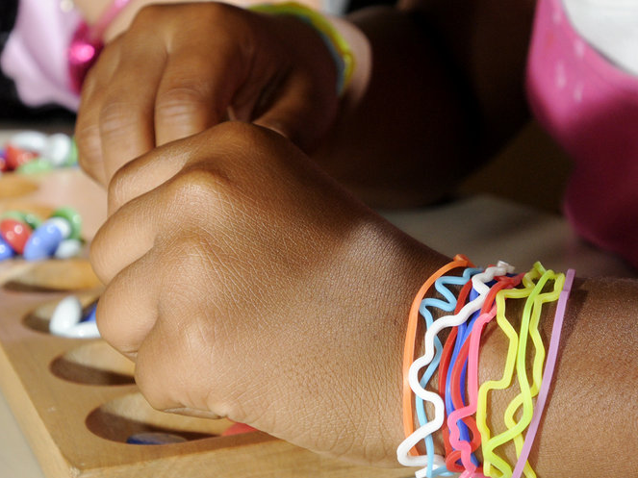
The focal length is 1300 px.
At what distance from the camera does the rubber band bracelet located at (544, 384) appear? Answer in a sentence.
The rubber band bracelet located at (544, 384) lies at roughly 27.4 cm from the camera.

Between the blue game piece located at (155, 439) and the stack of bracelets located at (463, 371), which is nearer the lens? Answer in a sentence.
In the comparison between the stack of bracelets located at (463, 371) and the blue game piece located at (155, 439), the closer to the camera is the stack of bracelets.

